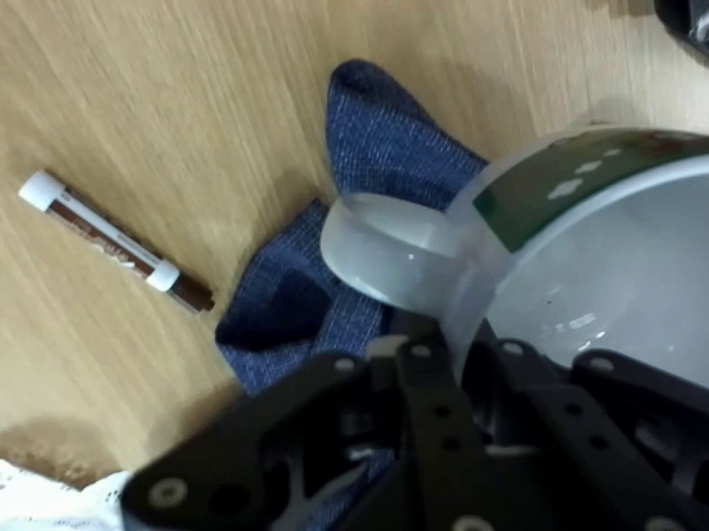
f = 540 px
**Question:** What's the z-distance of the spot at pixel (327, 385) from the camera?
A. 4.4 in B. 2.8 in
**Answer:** A

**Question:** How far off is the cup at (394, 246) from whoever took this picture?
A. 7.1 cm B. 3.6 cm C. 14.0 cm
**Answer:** C

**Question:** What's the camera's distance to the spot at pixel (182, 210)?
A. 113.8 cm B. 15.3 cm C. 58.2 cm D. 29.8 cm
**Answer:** D

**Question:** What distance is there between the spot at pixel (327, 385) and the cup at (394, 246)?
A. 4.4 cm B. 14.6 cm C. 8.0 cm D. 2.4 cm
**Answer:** A

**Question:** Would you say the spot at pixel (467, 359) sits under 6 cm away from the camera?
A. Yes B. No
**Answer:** B

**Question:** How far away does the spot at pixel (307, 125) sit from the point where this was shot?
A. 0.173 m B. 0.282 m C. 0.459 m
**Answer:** B

